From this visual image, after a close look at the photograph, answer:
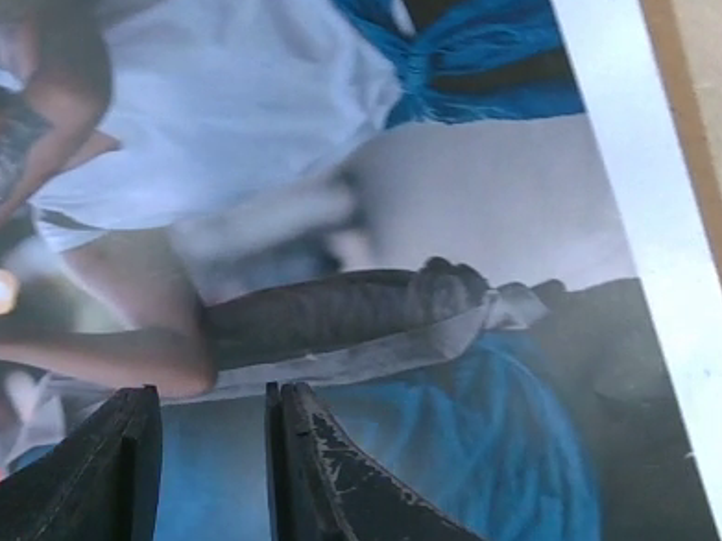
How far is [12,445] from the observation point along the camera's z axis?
0.18 m

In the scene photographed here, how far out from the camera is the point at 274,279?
18.1 cm

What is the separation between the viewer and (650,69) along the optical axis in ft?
0.58

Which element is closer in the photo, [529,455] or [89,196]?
[89,196]

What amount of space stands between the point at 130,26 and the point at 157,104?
0.02 meters

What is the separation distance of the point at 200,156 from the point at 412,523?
11.1 centimetres

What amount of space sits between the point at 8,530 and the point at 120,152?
11.1cm

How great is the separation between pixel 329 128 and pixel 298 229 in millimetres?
24

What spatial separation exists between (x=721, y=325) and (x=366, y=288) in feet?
0.27

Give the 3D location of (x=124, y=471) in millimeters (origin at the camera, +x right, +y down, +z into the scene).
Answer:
(-32, 27, 103)

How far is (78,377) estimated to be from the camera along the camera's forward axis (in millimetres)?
182

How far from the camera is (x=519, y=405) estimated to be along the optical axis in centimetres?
19.3

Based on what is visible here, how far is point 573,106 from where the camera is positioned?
177mm

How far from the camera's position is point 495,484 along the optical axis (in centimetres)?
19.7

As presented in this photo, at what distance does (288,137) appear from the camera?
0.17 meters

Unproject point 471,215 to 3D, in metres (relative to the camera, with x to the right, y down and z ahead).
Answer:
(0.024, -0.012, 0.181)

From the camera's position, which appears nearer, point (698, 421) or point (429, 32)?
point (429, 32)

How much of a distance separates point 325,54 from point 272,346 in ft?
0.22

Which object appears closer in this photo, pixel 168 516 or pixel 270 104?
pixel 270 104

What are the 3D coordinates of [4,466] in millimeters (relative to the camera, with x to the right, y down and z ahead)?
(-88, 48, 186)

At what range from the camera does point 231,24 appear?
0.17 meters
